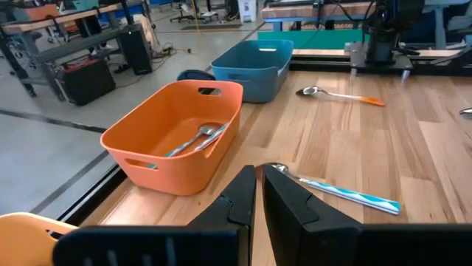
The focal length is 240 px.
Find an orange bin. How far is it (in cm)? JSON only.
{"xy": [163, 123], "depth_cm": 41.6}
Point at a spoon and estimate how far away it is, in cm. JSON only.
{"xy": [310, 91], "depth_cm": 50.6}
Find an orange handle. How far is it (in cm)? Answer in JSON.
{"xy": [369, 100], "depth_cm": 46.0}
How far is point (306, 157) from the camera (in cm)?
35.1
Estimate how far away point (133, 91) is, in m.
2.75
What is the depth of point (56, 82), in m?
2.63
